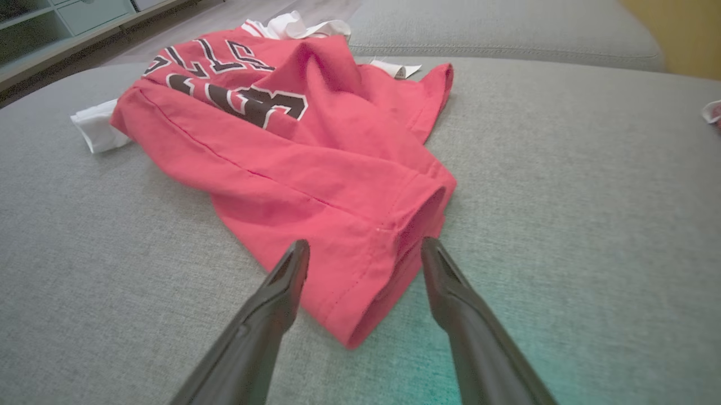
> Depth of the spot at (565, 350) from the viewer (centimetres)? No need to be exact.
It's about 10 cm away.
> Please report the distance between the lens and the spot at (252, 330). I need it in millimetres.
The depth is 70 mm.
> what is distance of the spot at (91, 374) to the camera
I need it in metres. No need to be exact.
Looks like 0.12 m.
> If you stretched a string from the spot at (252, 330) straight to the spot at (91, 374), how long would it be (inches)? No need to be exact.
Around 5 in.
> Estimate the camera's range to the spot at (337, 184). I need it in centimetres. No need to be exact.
About 14 cm from the camera.
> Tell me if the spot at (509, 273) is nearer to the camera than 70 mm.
no
